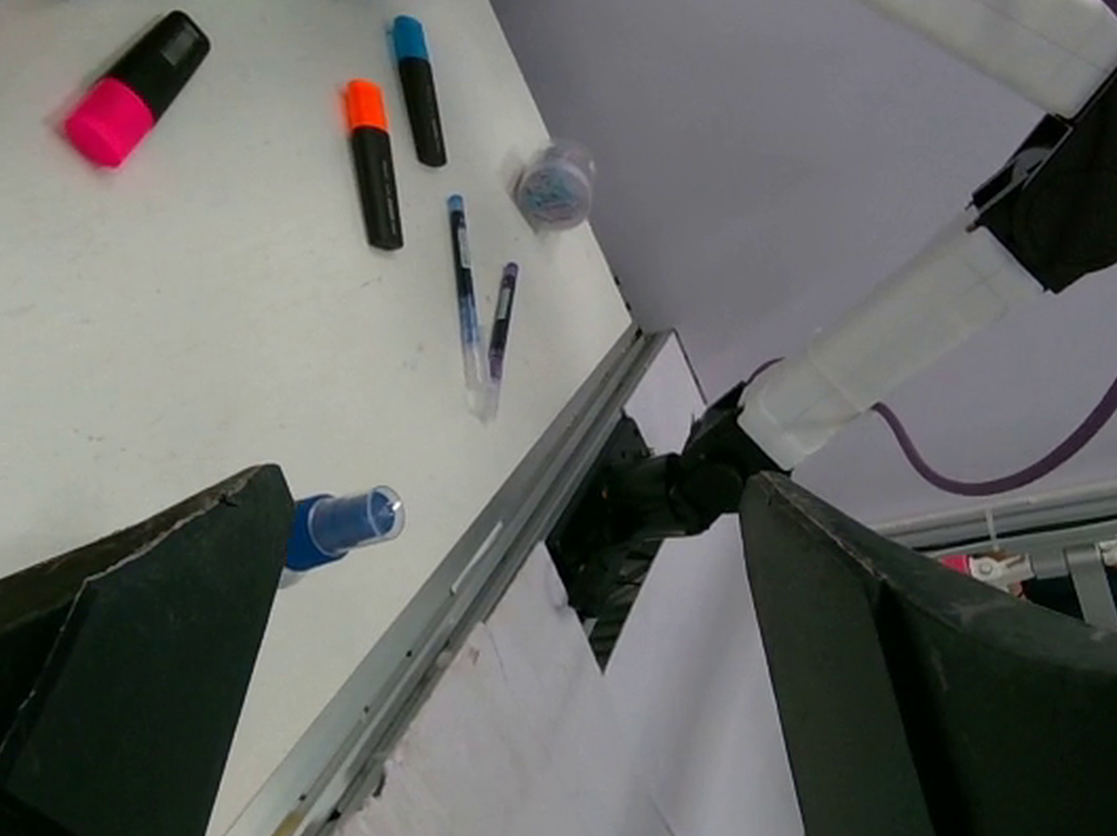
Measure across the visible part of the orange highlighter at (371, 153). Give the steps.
Real size ≈ 10.7 cm
Endpoints: (360, 82), (388, 250)
Size in pixels = √((388 - 360)² + (250 - 82)²) = 170 px
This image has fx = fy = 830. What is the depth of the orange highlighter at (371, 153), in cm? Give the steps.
Distance from the camera = focal length × real size / size in pixels = 830 × 10.7 / 170 = 52.2 cm
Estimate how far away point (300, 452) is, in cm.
40.5
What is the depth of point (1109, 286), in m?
0.71
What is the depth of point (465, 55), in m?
0.67
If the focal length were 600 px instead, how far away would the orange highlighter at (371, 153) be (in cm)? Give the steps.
Distance from the camera = focal length × real size / size in pixels = 600 × 10.7 / 170 = 37.8 cm
